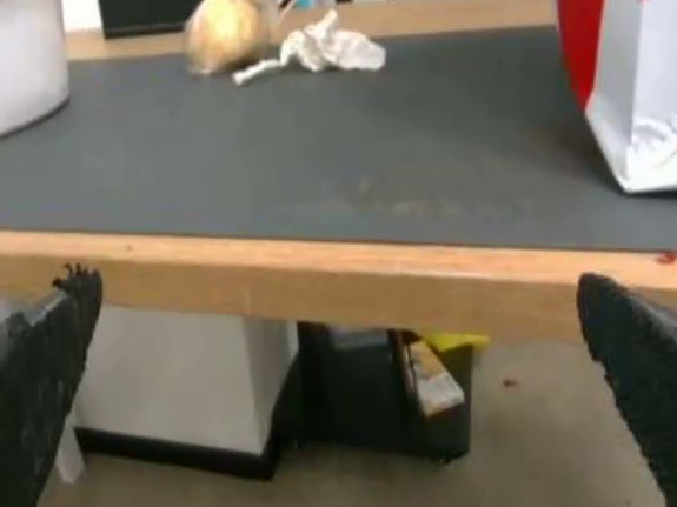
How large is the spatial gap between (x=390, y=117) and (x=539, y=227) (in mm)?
165

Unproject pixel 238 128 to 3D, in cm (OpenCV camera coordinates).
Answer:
(-7.5, -6.9, 42.2)

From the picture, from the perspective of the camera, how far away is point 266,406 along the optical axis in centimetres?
137.6

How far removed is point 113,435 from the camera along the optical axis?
1.435m

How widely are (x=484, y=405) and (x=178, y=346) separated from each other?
781mm

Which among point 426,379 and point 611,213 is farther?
point 426,379

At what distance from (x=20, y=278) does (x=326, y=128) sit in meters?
0.208

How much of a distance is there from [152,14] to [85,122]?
424mm

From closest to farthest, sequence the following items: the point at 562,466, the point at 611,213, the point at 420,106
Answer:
the point at 611,213
the point at 420,106
the point at 562,466

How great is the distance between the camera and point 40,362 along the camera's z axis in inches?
3.81

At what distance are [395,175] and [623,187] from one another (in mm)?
113

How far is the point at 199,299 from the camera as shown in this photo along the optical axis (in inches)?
11.07

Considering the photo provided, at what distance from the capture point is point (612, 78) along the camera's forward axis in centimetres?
26.8

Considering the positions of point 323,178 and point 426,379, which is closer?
point 323,178

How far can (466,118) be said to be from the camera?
0.388 meters

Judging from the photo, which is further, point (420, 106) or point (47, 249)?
point (420, 106)

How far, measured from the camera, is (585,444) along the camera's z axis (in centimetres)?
137.3

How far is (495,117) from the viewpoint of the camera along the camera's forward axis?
38.3 cm

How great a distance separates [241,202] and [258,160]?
52mm

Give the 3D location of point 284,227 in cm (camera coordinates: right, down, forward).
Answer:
(-2.8, -1.0, 29.0)

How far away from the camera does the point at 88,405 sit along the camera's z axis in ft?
4.672

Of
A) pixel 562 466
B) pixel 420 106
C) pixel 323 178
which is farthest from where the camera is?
pixel 562 466

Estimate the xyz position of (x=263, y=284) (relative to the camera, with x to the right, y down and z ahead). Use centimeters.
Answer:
(-3.6, 1.1, 26.8)
